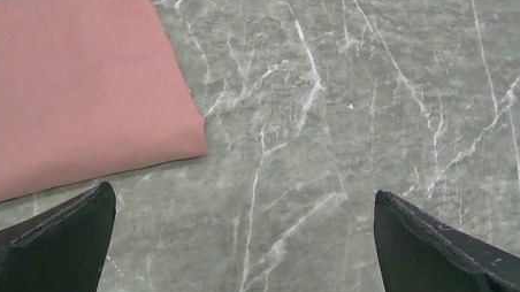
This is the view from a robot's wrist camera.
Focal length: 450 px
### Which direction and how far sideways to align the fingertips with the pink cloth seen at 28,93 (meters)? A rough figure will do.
Left: 0.20 m

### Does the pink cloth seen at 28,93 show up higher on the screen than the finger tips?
Yes

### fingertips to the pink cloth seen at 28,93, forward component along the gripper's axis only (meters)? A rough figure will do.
Around 0.20 m

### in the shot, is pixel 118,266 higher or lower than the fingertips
Lower

